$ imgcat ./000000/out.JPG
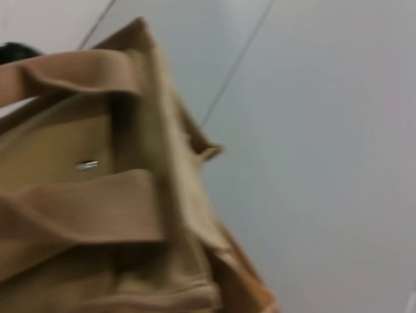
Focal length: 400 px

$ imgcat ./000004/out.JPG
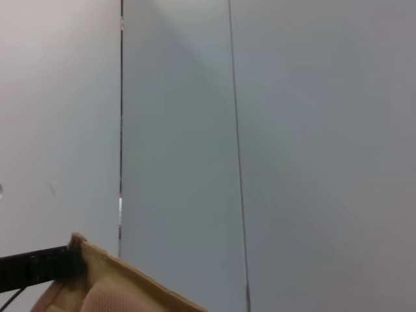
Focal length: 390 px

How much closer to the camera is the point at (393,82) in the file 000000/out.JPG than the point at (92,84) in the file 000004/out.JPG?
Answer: 371 mm
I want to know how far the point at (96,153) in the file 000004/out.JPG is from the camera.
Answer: 955 mm
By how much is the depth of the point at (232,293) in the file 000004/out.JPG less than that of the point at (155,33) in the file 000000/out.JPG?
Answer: 210 mm
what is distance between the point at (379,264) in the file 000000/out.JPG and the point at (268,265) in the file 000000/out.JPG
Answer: 138 mm
